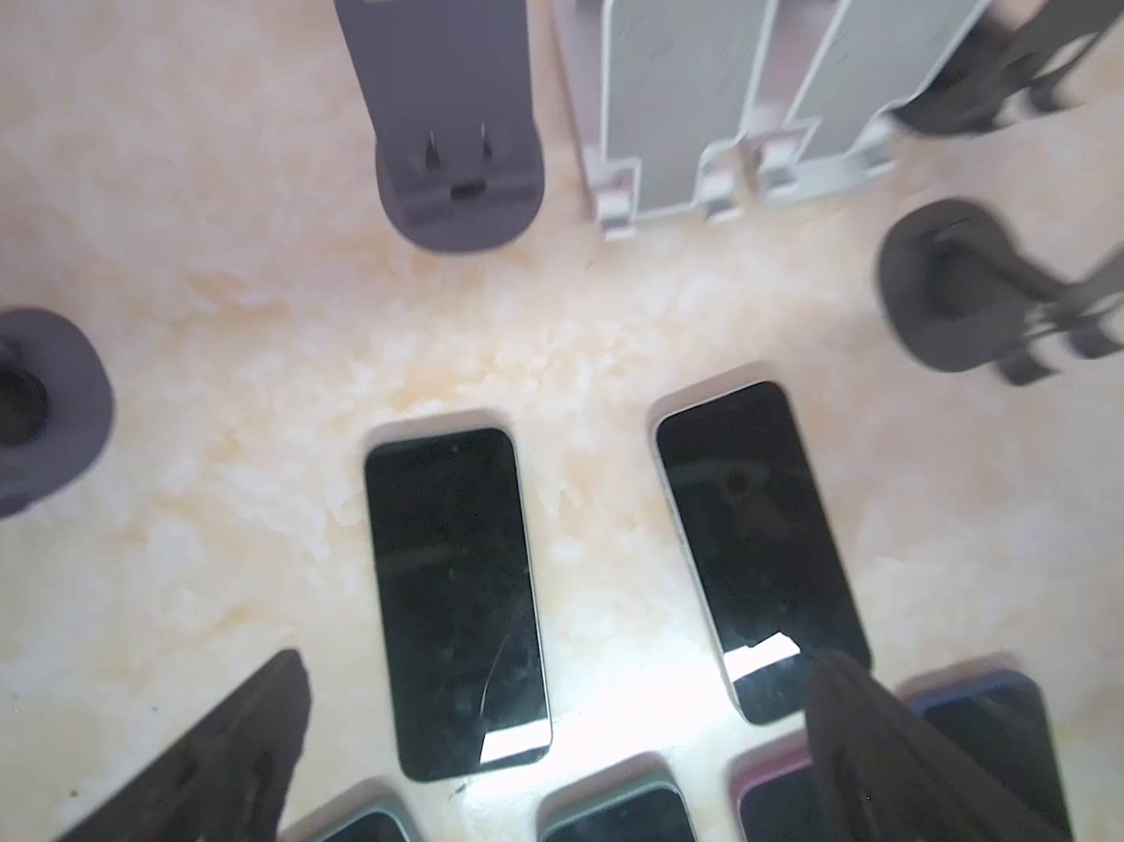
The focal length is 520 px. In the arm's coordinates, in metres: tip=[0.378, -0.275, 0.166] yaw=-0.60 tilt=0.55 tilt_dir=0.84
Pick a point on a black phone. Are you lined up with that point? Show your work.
Black phone: at (639, 819)
Where the gripper would land: (532, 521)
Gap right in the image ≈ 0.049 m
Gap up in the image ≈ -0.125 m
Image right, in the arm's axes = (cos(yaw), sin(yaw)) = (cos(-0.60), sin(-0.60)) = (0.825, -0.565)
Image up, in the arm's axes = (-sin(yaw), cos(yaw)) = (0.565, 0.825)
Move = gap right × image right + gap up × image up = 0.049 × (0.825, -0.565) + (-0.125) × (0.565, 0.825) = (-0.030, -0.131) m
Goal = tip + move = (0.378, -0.275) + (-0.030, -0.131) = (0.348, -0.406) m
Length of the move = √((-0.030)² + (-0.131)²) = 0.134 m
Lined up (within 0.02 m)? 0.134 ≥ 0.02, so no
